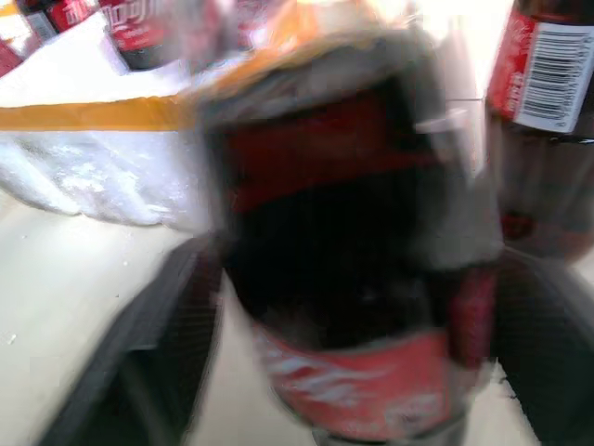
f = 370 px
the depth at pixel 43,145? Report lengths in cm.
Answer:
20.7 cm
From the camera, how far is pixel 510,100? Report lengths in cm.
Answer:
12.6 cm
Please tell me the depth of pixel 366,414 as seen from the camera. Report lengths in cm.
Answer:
6.7 cm
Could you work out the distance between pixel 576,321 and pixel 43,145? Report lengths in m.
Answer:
0.248 m
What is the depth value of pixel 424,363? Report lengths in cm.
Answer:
6.4 cm
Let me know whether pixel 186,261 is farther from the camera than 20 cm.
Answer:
no
